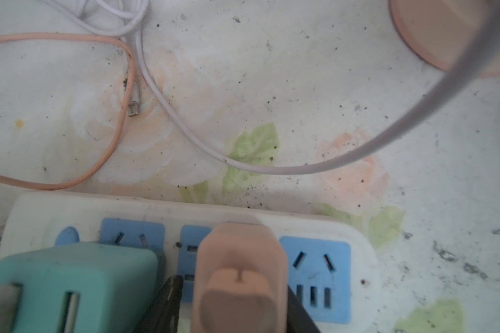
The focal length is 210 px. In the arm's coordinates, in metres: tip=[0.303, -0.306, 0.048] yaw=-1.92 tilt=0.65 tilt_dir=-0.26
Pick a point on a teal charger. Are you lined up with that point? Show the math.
Teal charger: at (70, 287)
Where the gripper would land if lowered vertically: (223, 291)
Offset right in the picture ≈ -0.042 m
Offset up in the picture ≈ 0.012 m
Picture right, in the arm's axes = (cos(yaw), sin(yaw)) = (cos(-1.92), sin(-1.92)) = (-0.342, -0.940)
Picture up, in the arm's axes = (-sin(yaw), cos(yaw)) = (0.940, -0.342)
Move = offset right · picture right + offset up · picture up = -0.042 · (-0.342, -0.940) + 0.012 · (0.940, -0.342) = (0.026, 0.035) m
Goal = tip + move = (0.303, -0.306) + (0.026, 0.035) = (0.329, -0.271) m
Distance to move = √(0.026² + 0.035²) = 0.044 m
Lined up (within 0.02 m)? 0.044 ≥ 0.02, so no
